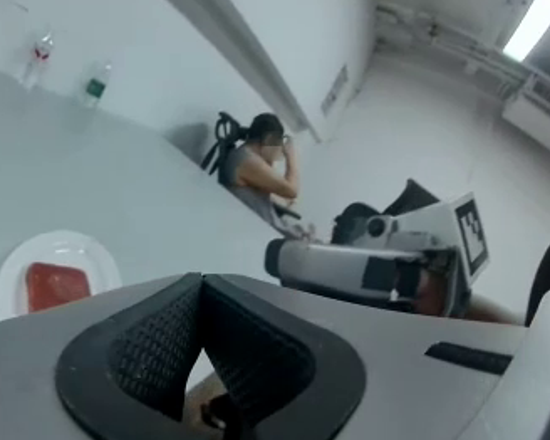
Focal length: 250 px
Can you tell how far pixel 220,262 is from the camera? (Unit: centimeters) about 47.5 cm
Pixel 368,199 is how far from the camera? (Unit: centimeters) about 295.7 cm
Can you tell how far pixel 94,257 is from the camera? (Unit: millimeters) about 258 mm
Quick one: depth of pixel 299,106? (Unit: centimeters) about 203.5 cm
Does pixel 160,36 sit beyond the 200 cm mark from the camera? no
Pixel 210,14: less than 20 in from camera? no
